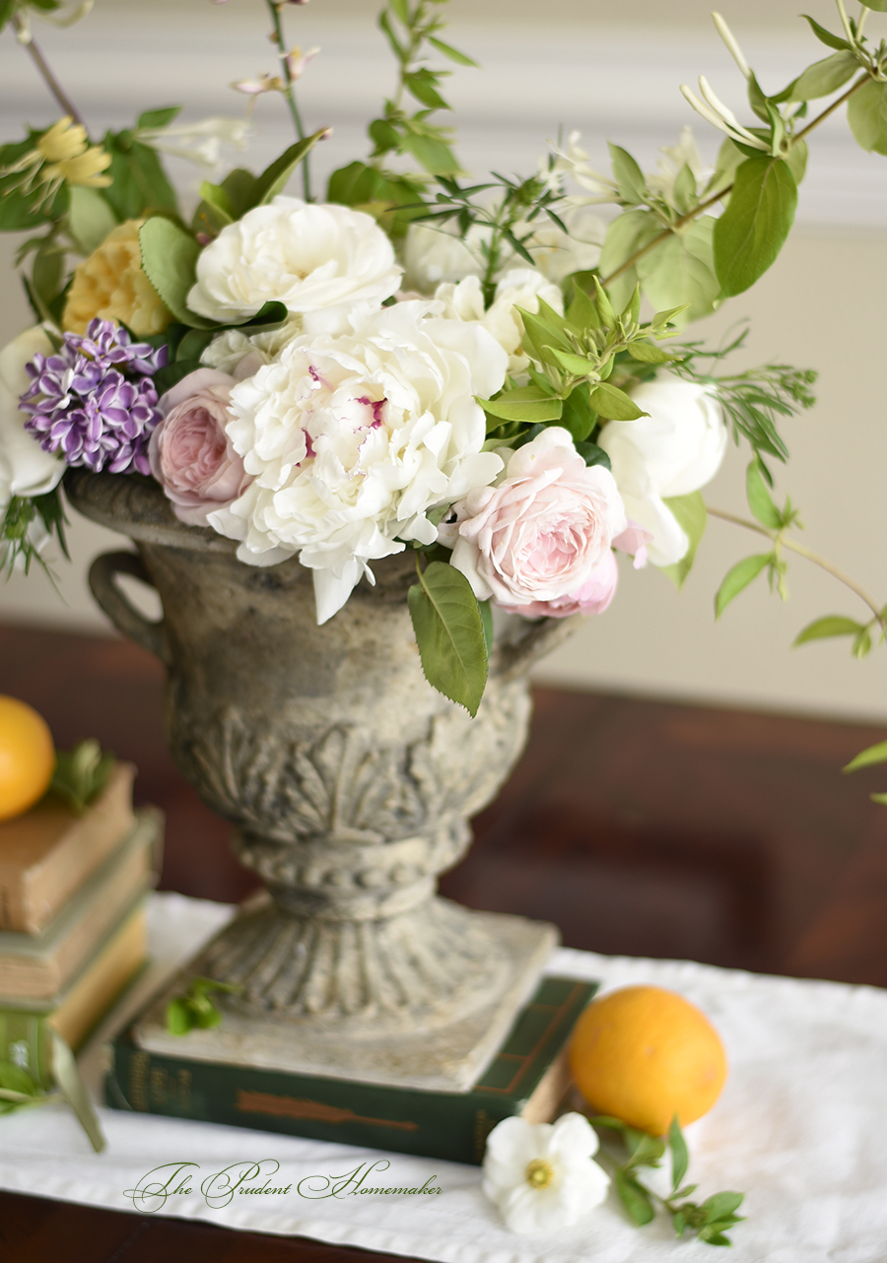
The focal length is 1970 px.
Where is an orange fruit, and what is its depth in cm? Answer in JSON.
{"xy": [648, 1058], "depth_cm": 89.8}
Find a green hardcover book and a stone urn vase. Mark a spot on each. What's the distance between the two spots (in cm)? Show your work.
Green hardcover book: at (367, 1102), depth ≈ 92.1 cm
Stone urn vase: at (327, 803), depth ≈ 91.7 cm
Offset across the image ≈ 14.1 cm
Depth offset = 92.1 − 91.7 = 0.4 cm
Total distance = √(offset across the image² + depth offset²) = √(14.1² + 0.4²) = 14.1 cm
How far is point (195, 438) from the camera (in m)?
0.817
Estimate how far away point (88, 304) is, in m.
0.875
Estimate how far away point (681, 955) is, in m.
1.093
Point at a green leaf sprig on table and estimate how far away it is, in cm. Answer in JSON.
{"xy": [676, 1203], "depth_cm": 88.2}
